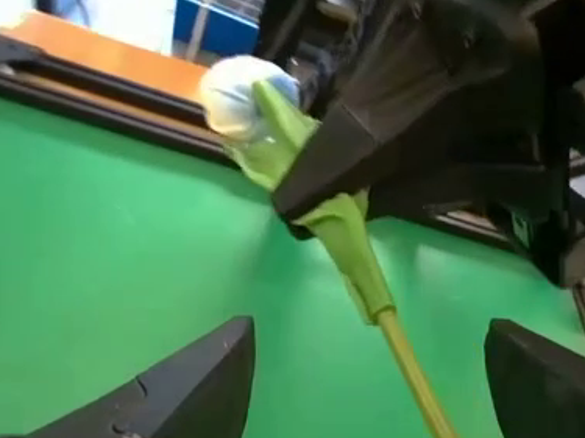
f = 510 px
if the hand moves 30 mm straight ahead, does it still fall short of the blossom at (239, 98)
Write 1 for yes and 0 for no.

1

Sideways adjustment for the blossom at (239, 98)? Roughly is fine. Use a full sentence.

Relative to the jaws, the side-to-side position of the blossom at (239, 98) is 40 mm to the left.

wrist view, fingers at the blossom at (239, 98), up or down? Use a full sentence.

To aim directly at the blossom at (239, 98), the end effector must shift, in its own camera frame, up.

